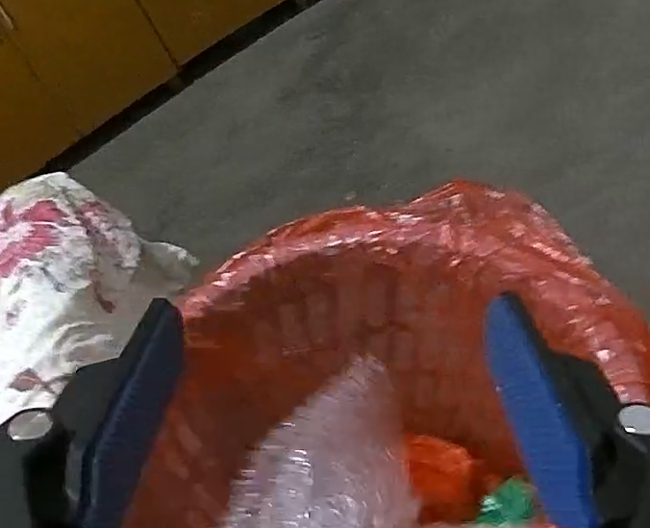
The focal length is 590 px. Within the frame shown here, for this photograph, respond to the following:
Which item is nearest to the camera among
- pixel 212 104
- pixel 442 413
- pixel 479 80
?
pixel 442 413

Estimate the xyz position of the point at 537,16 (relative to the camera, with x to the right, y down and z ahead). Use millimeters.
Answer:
(506, -567, 1244)

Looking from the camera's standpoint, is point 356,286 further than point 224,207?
No

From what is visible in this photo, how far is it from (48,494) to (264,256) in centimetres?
27.8

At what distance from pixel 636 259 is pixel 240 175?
885 mm

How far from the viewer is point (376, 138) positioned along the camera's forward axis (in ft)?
3.998

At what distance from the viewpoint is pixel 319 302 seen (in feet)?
1.164

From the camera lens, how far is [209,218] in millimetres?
1294

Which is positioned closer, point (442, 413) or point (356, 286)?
point (356, 286)

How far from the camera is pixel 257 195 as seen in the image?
1278 mm

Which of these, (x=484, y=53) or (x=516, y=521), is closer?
(x=516, y=521)

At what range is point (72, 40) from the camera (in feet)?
4.971

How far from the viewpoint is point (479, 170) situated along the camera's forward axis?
3.384ft

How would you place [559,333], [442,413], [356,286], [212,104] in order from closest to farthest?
[559,333]
[356,286]
[442,413]
[212,104]

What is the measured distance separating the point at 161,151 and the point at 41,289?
4.000 ft

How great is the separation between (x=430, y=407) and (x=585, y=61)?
0.957 metres

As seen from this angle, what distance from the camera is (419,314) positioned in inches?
13.68

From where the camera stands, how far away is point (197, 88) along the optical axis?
5.653ft

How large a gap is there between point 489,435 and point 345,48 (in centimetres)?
130.9

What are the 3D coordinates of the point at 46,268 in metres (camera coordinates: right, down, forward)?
(-0.226, 0.011, 0.448)

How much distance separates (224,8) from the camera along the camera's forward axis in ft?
5.406

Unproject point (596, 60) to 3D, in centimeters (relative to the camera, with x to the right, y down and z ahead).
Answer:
(55.8, -39.8, 106.6)
